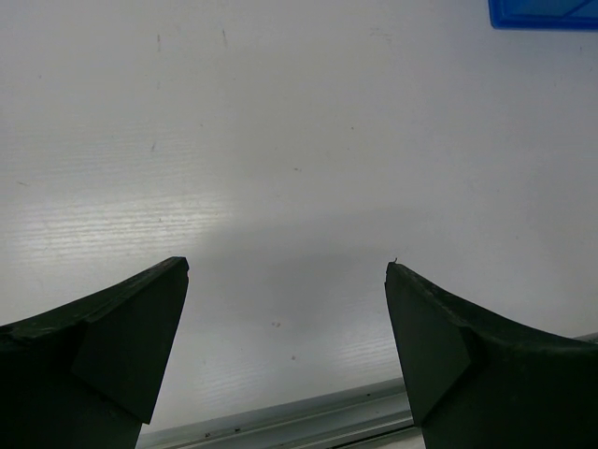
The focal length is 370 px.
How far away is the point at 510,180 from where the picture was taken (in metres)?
0.442

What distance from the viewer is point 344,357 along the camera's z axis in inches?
15.33

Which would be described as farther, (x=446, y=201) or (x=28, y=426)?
(x=446, y=201)

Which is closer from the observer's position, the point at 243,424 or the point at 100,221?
the point at 100,221

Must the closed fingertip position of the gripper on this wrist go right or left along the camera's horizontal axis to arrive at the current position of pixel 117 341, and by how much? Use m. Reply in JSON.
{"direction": "left", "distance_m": 0.041}

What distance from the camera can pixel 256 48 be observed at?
375 millimetres

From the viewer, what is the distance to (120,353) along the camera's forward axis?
9.6 cm

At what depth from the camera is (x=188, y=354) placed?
35.3cm

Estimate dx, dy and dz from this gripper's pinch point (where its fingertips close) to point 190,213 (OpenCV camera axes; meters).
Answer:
(-0.099, -0.030, 0.206)

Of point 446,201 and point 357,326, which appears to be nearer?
point 357,326

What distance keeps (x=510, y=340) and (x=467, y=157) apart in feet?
1.330

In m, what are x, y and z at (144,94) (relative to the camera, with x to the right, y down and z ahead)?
(-0.148, -0.128, 0.348)

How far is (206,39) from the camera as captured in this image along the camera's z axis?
0.363 metres

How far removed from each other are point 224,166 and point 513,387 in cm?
33.4

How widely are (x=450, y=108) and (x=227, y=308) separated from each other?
0.337m

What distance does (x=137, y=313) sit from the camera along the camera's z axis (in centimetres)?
10.6

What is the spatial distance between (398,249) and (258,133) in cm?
19.6

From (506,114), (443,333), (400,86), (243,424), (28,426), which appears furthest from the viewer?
(506,114)

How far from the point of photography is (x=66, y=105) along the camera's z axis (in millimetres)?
333

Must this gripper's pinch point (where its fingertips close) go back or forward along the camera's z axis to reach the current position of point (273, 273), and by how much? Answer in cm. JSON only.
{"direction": "forward", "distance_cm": 22.4}

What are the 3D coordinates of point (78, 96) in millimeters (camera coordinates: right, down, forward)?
(-204, -121, 335)

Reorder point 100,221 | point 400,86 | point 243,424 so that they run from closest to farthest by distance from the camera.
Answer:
1. point 100,221
2. point 243,424
3. point 400,86

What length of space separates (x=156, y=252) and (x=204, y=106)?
14.9cm

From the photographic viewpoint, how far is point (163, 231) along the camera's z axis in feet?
1.147

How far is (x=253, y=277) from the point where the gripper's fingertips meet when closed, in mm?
225

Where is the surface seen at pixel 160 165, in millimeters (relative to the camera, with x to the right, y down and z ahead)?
(-133, -60, 350)

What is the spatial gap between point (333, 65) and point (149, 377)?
365 mm
